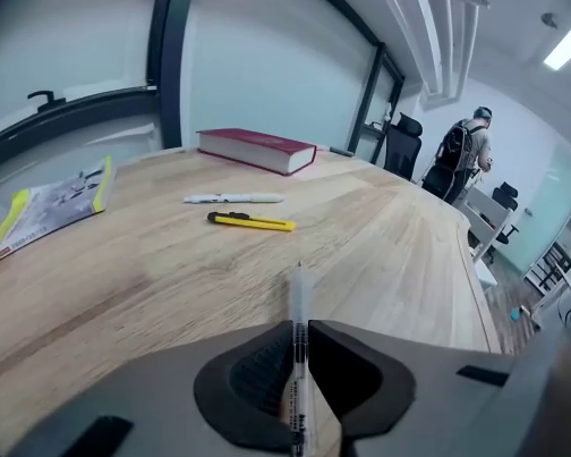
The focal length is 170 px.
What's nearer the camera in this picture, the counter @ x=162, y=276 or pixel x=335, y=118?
The counter @ x=162, y=276.
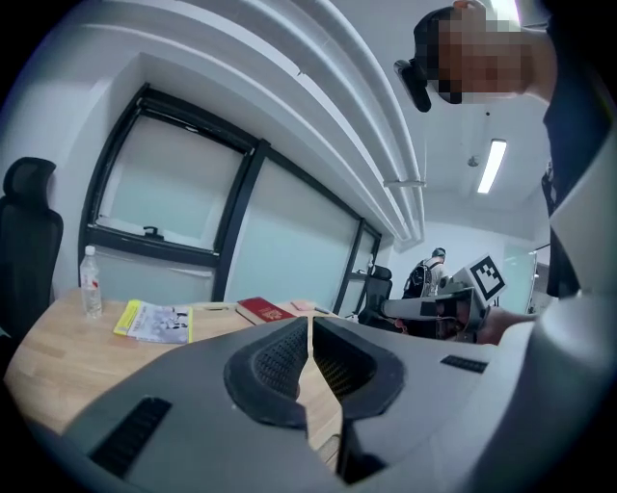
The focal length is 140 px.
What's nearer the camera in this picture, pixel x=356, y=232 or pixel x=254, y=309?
Pixel x=254, y=309.
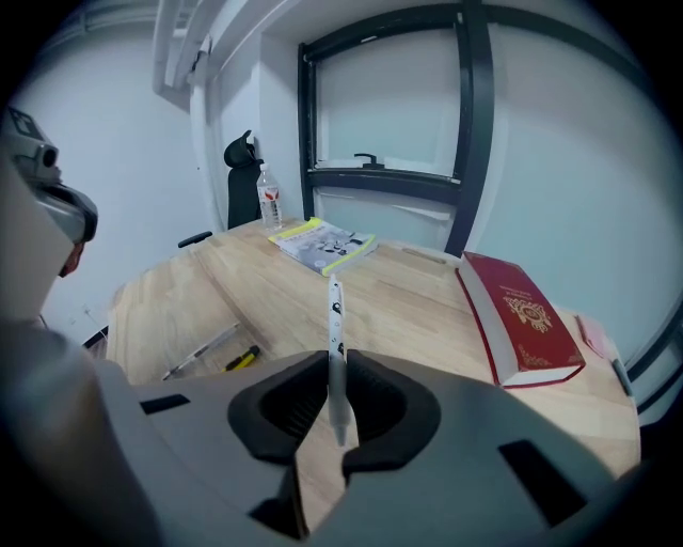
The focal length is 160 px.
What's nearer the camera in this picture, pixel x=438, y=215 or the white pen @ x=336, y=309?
The white pen @ x=336, y=309.
